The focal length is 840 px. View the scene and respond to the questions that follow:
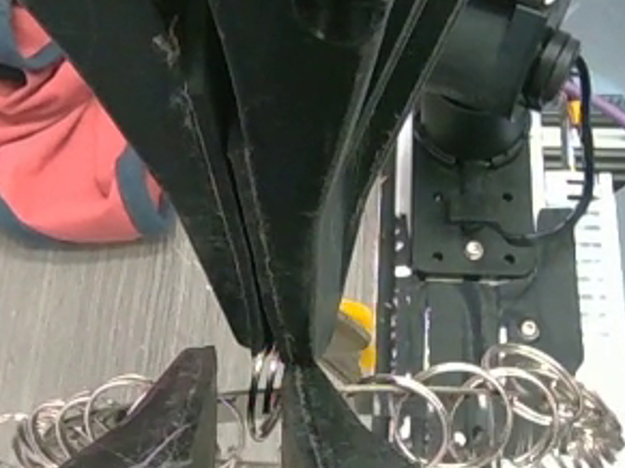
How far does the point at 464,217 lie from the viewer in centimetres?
49.4

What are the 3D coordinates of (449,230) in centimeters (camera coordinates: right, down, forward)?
(7.9, -0.1, 49.5)

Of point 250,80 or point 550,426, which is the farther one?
point 550,426

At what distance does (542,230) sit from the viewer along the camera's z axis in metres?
0.494

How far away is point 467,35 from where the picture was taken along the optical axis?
398 mm

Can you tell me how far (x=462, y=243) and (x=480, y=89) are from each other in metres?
0.109

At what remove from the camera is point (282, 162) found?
0.099 m

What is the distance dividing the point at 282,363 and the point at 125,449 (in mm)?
46

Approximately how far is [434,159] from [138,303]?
0.644ft

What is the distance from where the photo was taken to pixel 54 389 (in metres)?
0.471

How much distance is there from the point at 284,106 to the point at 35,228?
42.7cm

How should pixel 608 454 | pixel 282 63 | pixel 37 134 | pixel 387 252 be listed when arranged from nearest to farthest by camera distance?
pixel 282 63
pixel 608 454
pixel 387 252
pixel 37 134

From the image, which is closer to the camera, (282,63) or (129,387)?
(282,63)

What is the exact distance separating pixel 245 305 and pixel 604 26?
1.636ft

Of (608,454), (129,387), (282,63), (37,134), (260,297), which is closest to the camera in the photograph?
(282,63)

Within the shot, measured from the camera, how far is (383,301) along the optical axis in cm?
48.8

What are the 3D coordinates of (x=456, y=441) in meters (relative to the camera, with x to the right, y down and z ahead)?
(0.076, 0.110, 0.446)

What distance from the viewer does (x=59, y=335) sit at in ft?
1.596

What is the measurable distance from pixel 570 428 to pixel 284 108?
15.60 inches

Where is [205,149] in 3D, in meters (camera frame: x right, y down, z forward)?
(-0.013, -0.010, 0.101)

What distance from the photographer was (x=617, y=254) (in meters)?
0.490

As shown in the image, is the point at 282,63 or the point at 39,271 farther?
the point at 39,271

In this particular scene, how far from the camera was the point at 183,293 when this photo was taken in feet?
1.622
